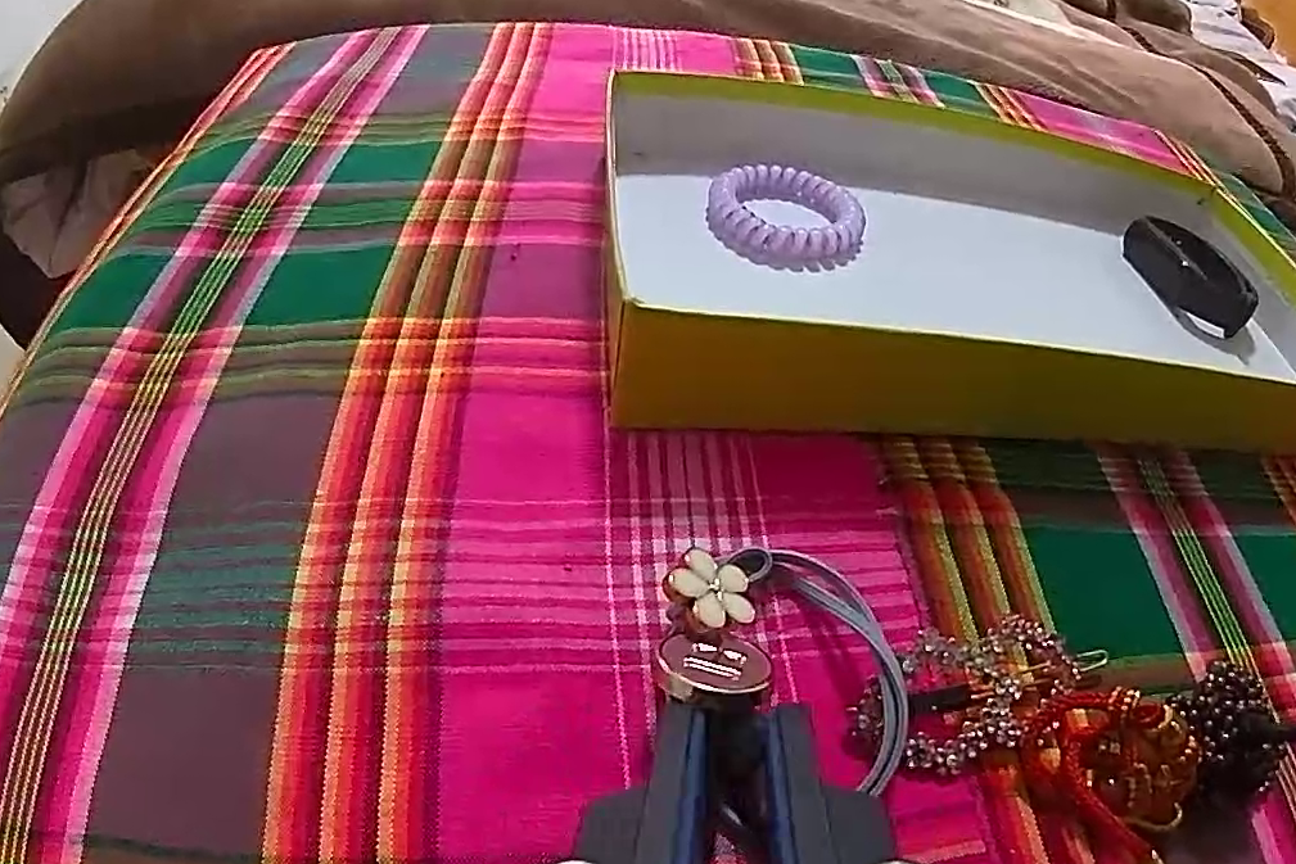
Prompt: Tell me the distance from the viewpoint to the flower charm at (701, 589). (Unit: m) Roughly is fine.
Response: 0.14 m

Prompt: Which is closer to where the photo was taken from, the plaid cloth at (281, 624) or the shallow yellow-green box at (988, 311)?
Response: the plaid cloth

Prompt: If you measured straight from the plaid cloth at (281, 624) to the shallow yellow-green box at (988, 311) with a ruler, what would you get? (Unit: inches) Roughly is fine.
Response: 8 in

